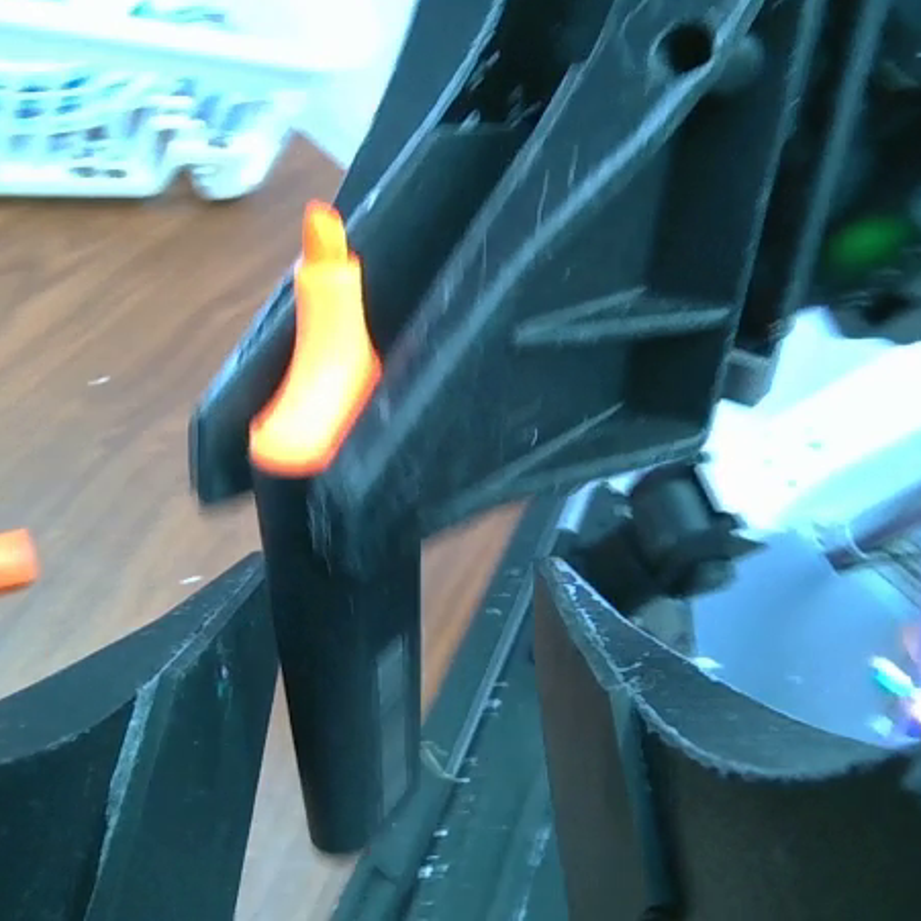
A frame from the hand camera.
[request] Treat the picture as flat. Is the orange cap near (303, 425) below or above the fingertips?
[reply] above
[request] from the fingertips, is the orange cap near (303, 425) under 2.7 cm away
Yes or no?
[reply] no
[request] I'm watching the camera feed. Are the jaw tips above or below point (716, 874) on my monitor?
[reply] above
